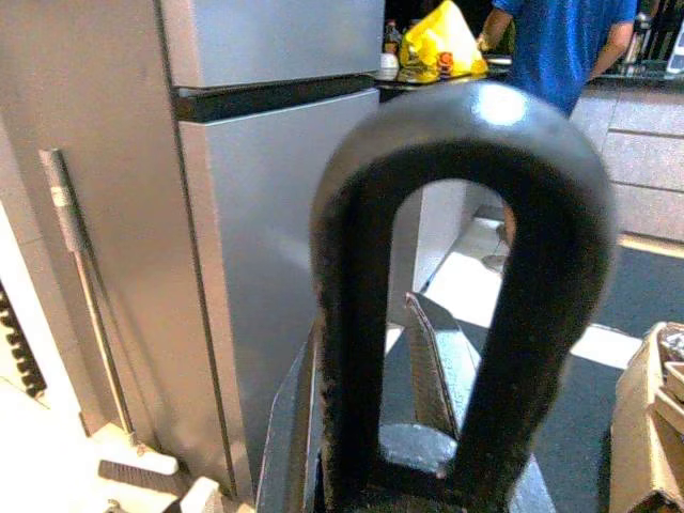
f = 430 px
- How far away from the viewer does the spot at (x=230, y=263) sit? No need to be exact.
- I'd estimate 26 inches.
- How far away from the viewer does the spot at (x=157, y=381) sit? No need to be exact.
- I'd estimate 35 inches.
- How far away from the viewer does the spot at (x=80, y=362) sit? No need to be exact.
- I'd estimate 41 inches.
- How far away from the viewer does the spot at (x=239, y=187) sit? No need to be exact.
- I'd estimate 25 inches.
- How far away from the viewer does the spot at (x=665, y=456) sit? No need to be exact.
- I'd estimate 31 inches.
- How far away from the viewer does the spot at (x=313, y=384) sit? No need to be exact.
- I'd estimate 3 inches.
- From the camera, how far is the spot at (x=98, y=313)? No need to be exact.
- About 34 inches from the camera.
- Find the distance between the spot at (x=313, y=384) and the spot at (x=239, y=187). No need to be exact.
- About 24 inches apart.
